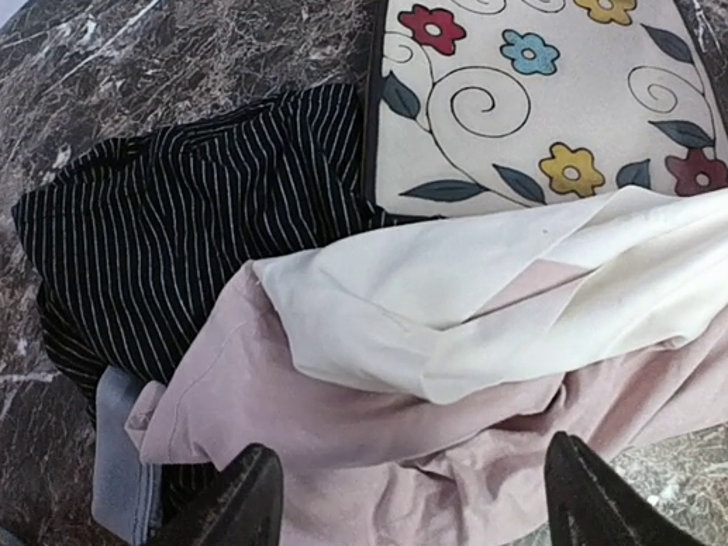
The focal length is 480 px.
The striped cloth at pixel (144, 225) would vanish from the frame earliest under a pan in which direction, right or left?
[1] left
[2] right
[2] right

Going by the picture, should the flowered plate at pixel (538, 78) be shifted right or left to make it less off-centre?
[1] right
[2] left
[2] left

